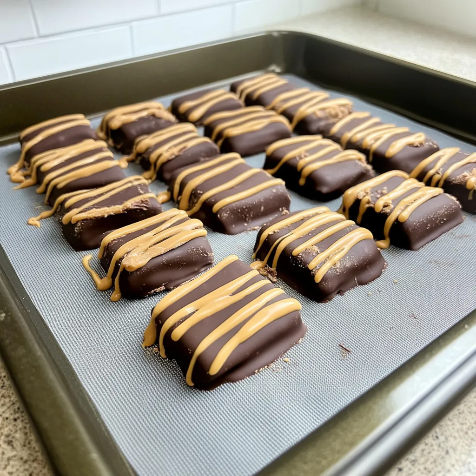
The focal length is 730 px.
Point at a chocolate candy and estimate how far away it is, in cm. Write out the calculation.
Location: (225, 324)
Edges: (143, 340), (299, 310)
Span in pixels = √((299 − 143)² + (340 − 310)²) = 159 px
True span ≈ 5.3 cm
Distance = focal length × true span ÷ span in pixels = 730 × 5.3 ÷ 159 = 24.3 cm
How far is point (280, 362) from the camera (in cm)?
24.5
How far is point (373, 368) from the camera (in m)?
0.243
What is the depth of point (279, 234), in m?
0.280
